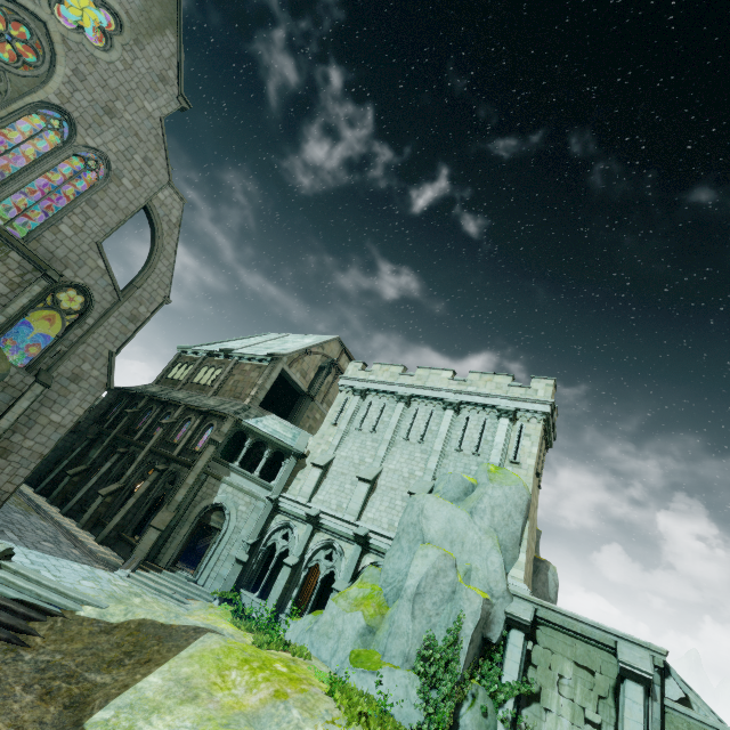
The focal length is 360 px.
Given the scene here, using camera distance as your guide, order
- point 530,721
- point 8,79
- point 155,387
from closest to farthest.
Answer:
point 530,721 → point 8,79 → point 155,387

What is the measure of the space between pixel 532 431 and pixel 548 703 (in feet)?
35.0

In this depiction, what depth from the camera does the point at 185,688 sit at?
9.49 m

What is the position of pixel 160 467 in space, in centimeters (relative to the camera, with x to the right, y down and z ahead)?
(-1248, 622, 2225)

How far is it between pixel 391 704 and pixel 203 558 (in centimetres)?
1302

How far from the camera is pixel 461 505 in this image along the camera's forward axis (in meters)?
17.0

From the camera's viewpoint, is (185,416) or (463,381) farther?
(185,416)

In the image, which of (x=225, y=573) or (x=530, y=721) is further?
(x=225, y=573)

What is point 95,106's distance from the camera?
20.5 meters

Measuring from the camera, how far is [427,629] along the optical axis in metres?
13.0

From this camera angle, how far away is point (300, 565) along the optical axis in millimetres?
19109

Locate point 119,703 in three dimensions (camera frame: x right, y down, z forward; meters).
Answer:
(-5.85, 8.05, 8.69)

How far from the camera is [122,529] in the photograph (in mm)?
20484

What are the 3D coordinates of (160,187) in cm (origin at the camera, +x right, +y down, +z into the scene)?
(-1329, -1151, 2369)

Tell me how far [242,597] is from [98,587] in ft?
24.2

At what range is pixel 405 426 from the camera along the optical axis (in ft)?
73.1

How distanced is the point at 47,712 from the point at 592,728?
15254 millimetres

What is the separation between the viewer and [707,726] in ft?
35.9

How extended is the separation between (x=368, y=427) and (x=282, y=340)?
1418 cm

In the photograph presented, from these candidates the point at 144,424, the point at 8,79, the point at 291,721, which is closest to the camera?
the point at 291,721

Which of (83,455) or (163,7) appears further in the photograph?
(83,455)

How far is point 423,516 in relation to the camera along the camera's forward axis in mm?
16266

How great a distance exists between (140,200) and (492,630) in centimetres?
2890
